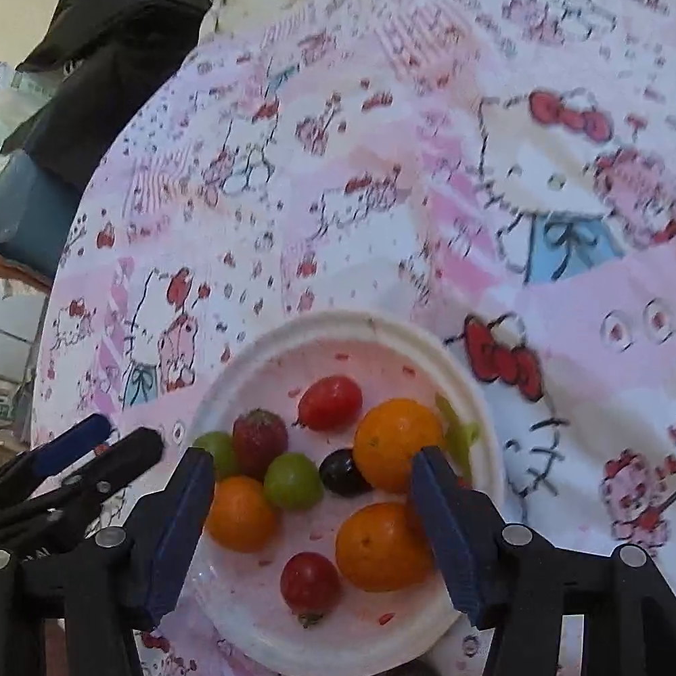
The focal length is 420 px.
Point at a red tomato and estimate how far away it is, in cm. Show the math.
Position in the image: (329, 404)
Edge pixels: (299, 403), (362, 403)
Size in the image = 362 - 299 = 63 px
Real size: about 3.4 cm
Depth = focal length * real size / size in the image = 420 * 3.4 / 63 = 22.7 cm
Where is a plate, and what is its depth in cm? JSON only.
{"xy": [375, 631], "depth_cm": 16.5}
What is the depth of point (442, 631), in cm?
13.6
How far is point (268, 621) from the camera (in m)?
0.197
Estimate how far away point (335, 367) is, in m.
0.238
